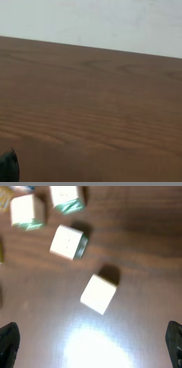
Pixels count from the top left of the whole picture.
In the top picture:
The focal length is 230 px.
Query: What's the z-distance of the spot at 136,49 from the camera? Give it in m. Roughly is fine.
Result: 0.60 metres.
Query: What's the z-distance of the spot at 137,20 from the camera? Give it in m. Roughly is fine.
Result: 0.56 metres.
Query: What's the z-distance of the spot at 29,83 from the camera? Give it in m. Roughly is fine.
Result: 0.44 metres.
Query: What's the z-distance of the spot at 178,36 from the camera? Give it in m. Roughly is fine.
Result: 0.57 metres.
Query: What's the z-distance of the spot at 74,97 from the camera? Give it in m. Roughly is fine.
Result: 0.42 metres.
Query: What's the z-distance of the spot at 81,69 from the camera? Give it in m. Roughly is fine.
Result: 0.50 metres.
